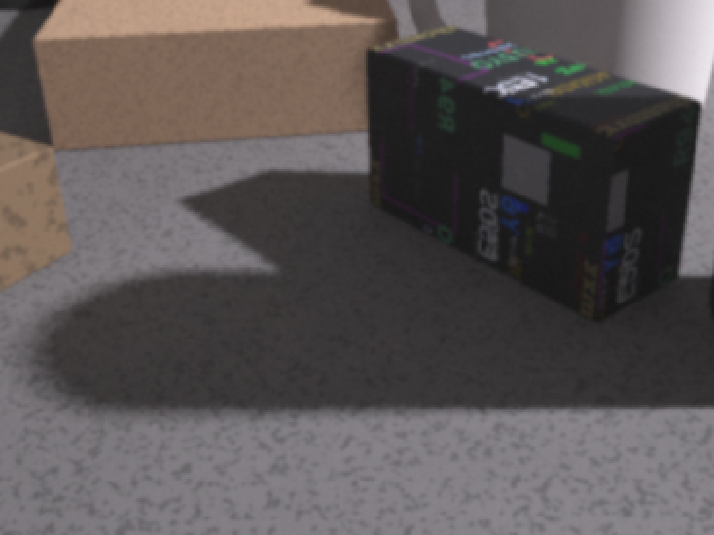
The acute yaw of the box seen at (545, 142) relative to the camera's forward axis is 37°.
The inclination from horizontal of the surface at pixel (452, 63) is 0°.
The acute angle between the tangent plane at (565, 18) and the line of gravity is 4°.
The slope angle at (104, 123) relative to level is 90°.
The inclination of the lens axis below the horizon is 30°.
